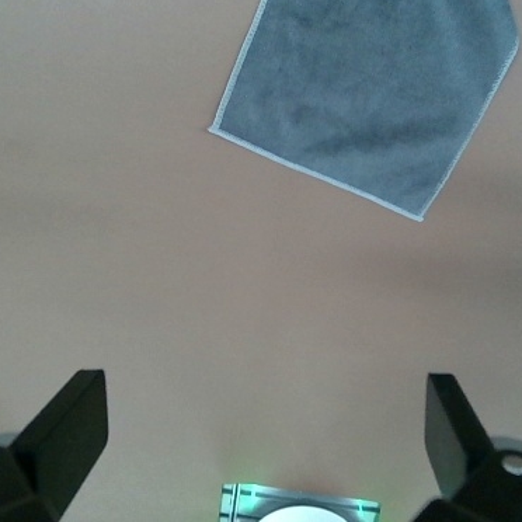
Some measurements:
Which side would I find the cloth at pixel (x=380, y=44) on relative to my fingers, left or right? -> Right
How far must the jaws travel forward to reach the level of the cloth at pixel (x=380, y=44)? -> ~364 millimeters
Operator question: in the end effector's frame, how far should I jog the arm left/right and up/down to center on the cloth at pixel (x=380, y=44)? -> 82 millimeters to the right; 153 millimeters up
